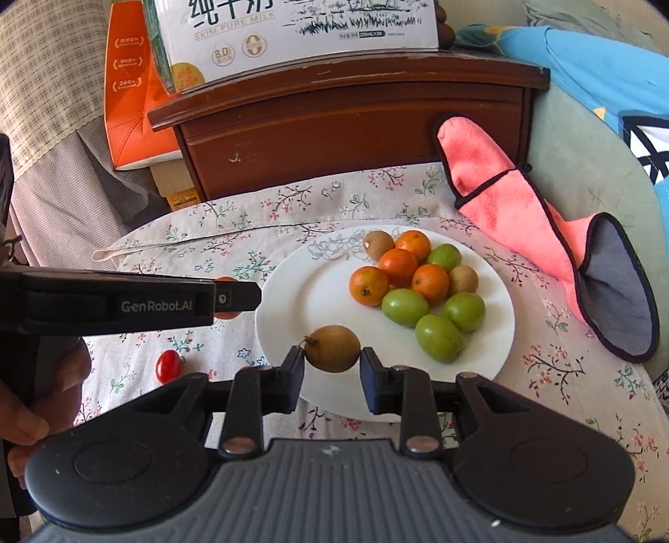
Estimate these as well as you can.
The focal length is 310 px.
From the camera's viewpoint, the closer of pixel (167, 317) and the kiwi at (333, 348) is pixel (167, 317).
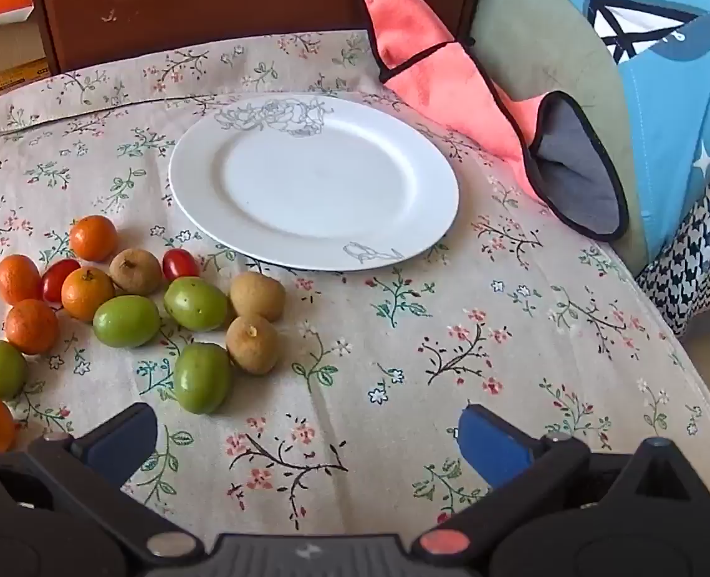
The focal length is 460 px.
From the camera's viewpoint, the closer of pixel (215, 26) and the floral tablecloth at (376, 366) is the floral tablecloth at (376, 366).
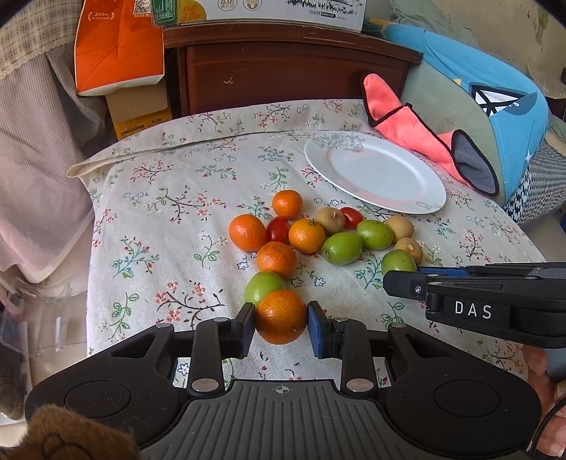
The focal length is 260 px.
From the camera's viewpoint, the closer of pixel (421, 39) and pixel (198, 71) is pixel (198, 71).
